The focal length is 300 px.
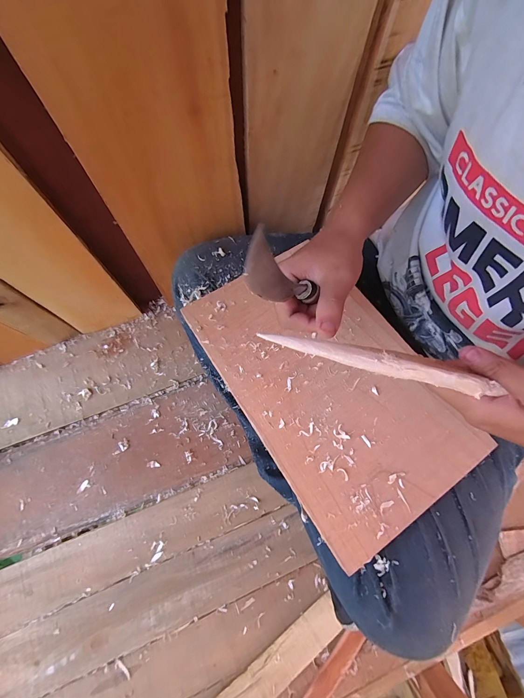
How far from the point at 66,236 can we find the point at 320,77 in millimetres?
340

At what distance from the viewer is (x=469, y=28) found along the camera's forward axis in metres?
0.207

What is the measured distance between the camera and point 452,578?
28.9 cm

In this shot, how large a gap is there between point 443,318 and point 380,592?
0.949 feet

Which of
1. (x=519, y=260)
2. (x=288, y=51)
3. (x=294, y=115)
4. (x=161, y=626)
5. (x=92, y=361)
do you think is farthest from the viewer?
(x=92, y=361)

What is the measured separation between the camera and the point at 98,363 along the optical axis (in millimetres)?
572

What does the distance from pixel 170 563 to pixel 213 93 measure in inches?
24.82

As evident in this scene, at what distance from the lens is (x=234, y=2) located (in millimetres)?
243

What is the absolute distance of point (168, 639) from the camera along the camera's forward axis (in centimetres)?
45.3

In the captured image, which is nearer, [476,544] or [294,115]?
[476,544]

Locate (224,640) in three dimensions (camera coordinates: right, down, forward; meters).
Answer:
(-0.056, 0.441, 0.455)

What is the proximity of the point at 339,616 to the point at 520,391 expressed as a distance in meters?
0.392

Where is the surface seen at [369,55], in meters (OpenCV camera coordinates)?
(0.119, -0.324, 0.332)

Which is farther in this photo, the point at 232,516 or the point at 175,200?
the point at 232,516

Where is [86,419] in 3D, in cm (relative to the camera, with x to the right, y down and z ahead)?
(-31.7, 12.8, 54.5)

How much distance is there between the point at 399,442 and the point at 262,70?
0.398 meters

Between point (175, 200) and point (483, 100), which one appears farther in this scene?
point (175, 200)

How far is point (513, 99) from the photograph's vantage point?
0.615ft

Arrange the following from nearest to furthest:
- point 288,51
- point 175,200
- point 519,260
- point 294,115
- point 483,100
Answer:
point 483,100 < point 519,260 < point 288,51 < point 294,115 < point 175,200

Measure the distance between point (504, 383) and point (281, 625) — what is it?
485 mm

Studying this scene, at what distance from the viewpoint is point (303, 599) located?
472mm

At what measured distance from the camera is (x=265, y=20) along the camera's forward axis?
25.8 centimetres

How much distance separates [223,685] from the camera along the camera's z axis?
0.436 metres
